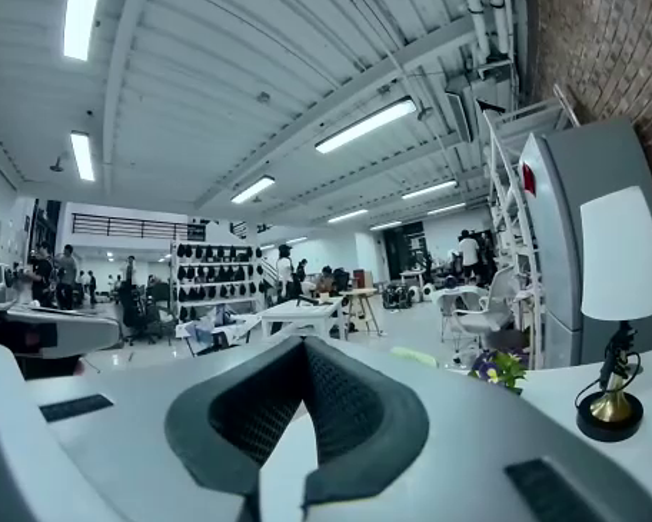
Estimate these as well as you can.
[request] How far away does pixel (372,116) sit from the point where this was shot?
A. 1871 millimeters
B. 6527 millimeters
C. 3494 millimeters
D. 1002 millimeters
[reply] A.
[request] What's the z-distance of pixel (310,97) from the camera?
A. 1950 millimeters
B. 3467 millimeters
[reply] A.
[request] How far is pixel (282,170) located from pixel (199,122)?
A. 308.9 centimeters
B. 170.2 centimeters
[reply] B.
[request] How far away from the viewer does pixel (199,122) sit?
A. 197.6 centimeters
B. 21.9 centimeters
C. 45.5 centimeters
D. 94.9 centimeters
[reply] A.
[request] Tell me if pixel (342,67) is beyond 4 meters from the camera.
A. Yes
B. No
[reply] B.
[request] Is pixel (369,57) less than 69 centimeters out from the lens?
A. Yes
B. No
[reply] B.
